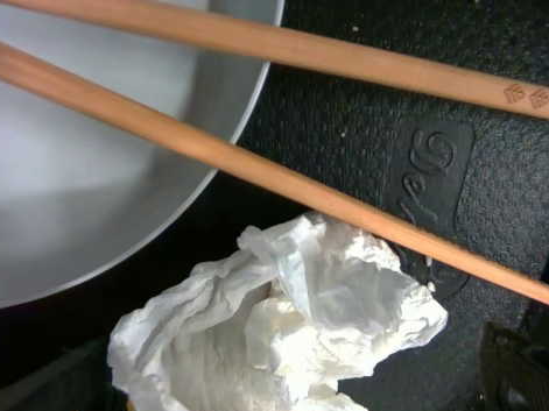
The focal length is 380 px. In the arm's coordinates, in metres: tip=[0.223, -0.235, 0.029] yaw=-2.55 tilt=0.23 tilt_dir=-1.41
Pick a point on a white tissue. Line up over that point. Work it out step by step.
White tissue: pixel (282, 320)
Where the gripper would land: (303, 337)
Error right in the picture ~ -0.006 m
Error up in the picture ~ 0.004 m
Picture right, in the arm's axes = (cos(yaw), sin(yaw)) = (cos(-2.55), sin(-2.55)) = (-0.830, -0.558)
Picture up, in the arm's axes = (-sin(yaw), cos(yaw)) = (0.558, -0.830)
Move = error right * picture right + error up * picture up = -0.006 * (-0.830, -0.558) + 0.004 * (0.558, -0.830) = (0.007, 0.000) m
Target = tip + move = (0.223, -0.235) + (0.007, 0.000) = (0.230, -0.235) m
Distance to move = sqrt(0.007**2 + 0.000**2) = 0.007 m
Lined up to begin with (within 0.02 m)? 0.007 < 0.02, so yes
